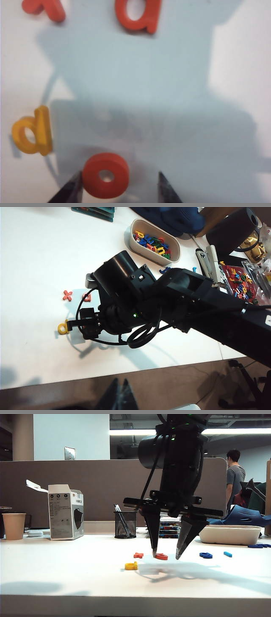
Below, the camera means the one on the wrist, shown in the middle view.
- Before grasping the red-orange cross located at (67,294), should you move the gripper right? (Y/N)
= N.
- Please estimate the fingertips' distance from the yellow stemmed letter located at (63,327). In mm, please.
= 380
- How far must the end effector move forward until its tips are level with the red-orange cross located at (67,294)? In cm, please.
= 35.8
